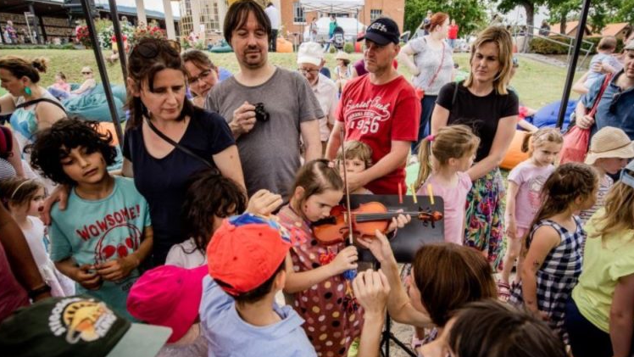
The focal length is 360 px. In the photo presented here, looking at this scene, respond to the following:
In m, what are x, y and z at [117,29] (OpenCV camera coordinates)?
(-2.13, -1.59, 4.12)

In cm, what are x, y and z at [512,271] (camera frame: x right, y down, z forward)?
(210, 100, 361)

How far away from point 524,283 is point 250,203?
5.49 ft

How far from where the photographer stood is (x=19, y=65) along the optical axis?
3841 mm

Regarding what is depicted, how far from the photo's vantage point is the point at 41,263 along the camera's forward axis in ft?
9.16

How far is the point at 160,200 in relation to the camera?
201 centimetres

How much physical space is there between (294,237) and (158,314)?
749 mm

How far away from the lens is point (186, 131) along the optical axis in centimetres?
202

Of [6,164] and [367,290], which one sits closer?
[367,290]

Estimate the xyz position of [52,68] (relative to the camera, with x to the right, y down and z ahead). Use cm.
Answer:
(-954, -394, 1399)

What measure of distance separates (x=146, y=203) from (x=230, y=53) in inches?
733

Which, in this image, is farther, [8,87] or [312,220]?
[8,87]

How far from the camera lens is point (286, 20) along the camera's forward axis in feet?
118

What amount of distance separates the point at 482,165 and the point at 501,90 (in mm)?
609

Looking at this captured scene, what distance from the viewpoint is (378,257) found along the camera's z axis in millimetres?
1861

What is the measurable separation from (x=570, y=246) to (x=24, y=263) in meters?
2.96

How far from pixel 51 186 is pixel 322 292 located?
3.21 metres

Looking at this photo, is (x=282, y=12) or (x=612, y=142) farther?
(x=282, y=12)

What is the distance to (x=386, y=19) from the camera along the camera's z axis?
9.32 ft

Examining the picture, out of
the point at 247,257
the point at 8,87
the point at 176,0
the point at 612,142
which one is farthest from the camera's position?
the point at 176,0

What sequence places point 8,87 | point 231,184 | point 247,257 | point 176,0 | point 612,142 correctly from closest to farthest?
point 247,257 < point 231,184 < point 612,142 < point 8,87 < point 176,0

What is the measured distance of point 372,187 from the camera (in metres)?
2.75

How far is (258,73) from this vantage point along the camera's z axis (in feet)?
8.14
